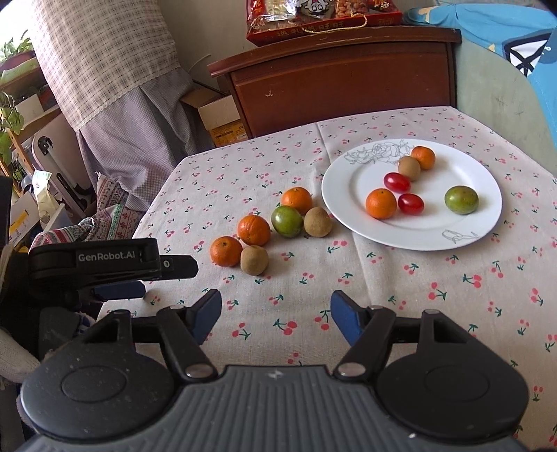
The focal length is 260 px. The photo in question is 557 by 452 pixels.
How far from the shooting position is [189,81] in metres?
0.641

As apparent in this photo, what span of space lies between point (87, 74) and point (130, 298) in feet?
1.867

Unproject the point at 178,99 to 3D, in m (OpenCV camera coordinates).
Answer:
(-0.255, -0.352, 0.582)

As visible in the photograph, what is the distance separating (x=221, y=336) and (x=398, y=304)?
14.0 centimetres

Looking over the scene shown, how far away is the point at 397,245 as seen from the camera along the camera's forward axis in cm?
19.1

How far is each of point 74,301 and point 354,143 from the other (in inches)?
14.91

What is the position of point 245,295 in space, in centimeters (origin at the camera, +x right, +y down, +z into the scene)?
(-2.6, 5.3, 22.1)

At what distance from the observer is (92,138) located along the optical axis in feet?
1.727

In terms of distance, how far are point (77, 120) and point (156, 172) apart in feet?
0.961

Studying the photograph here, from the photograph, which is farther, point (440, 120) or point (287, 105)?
point (287, 105)

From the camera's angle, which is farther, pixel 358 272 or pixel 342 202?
pixel 342 202

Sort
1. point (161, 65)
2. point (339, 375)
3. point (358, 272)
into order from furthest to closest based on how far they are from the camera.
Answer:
point (161, 65), point (358, 272), point (339, 375)

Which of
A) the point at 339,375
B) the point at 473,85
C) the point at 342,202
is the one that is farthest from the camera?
the point at 473,85

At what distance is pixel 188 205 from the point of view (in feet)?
1.193

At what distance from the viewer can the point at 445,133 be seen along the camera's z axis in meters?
0.320

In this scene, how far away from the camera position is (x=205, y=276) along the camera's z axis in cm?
25.2

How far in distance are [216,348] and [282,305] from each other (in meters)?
0.063

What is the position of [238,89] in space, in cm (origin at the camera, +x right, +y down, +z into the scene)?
(-7.2, -28.2, 44.6)

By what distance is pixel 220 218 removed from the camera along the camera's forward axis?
0.318 m

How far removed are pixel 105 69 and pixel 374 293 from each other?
27.34 inches

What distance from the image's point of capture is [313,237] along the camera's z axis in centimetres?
24.9

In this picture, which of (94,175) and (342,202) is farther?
(94,175)

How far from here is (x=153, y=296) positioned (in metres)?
0.249
